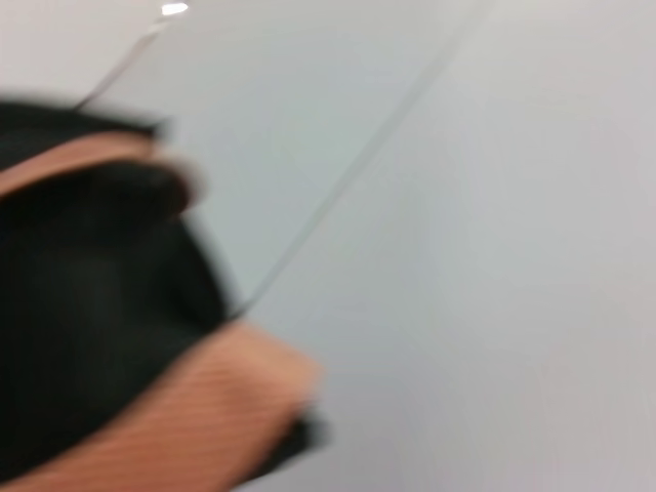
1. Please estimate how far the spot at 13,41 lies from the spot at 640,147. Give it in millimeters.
625
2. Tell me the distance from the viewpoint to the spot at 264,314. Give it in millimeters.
550
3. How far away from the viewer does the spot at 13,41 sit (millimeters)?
655
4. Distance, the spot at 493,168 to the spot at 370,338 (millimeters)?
194
